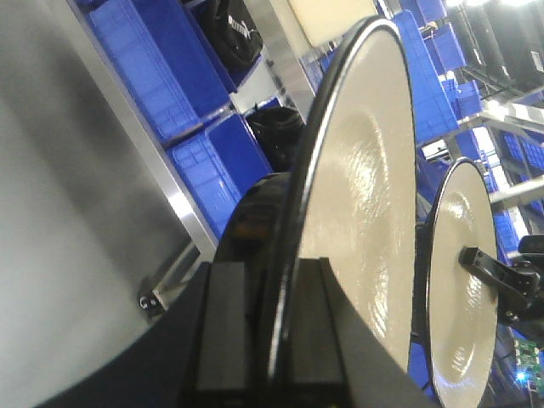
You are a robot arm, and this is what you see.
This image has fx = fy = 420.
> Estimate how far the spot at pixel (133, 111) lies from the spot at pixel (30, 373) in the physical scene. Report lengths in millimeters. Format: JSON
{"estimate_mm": 711}
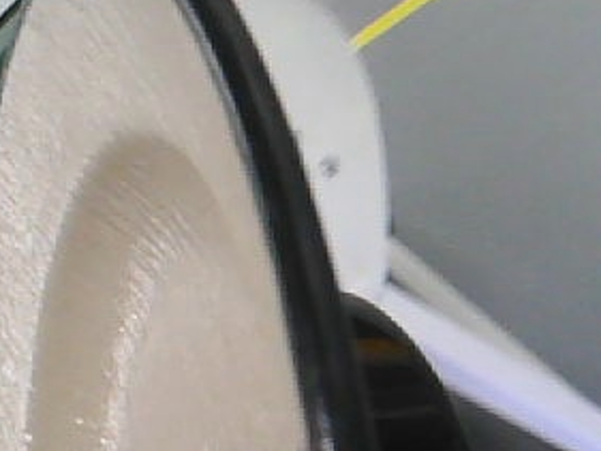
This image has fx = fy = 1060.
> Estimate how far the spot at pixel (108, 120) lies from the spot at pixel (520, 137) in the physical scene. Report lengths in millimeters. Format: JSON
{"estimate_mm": 1685}
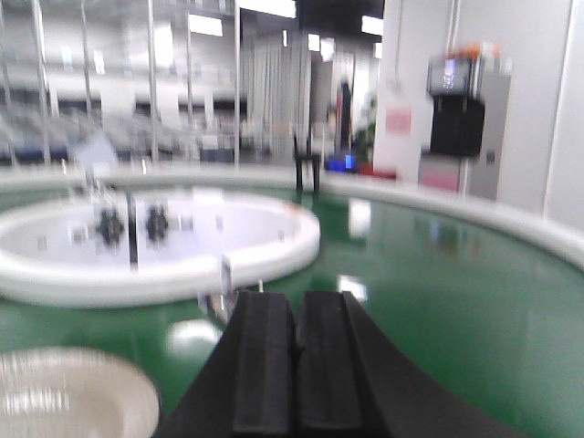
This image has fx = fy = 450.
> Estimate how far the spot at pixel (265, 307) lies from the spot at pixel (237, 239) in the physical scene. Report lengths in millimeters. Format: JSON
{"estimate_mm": 1061}
